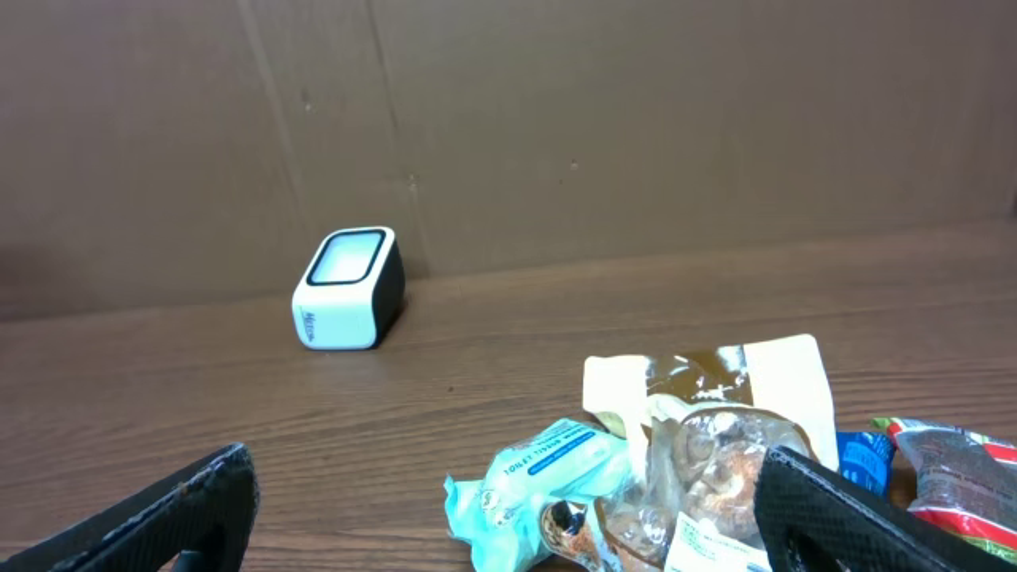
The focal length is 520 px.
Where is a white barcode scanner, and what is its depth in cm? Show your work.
Pixel: (347, 294)
Edges: (296, 288), (404, 288)
Size in the image = 404 - 296 = 108 px
True size: about 11.3 cm
Depth = focal length * true size / size in the image = 520 * 11.3 / 108 = 54.4 cm
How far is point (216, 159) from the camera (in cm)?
63.1
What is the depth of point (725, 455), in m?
0.278
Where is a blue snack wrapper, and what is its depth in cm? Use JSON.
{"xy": [866, 450], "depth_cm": 26.7}
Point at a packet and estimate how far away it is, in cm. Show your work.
Pixel: (566, 466)
Edges: (456, 538), (624, 453)
Size in the image = sqrt((624 - 456)^2 + (538 - 453)^2) = 188 px
True size: about 10.4 cm
Depth = focal length * true size / size in the image = 520 * 10.4 / 188 = 28.8 cm
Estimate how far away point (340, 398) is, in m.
0.449
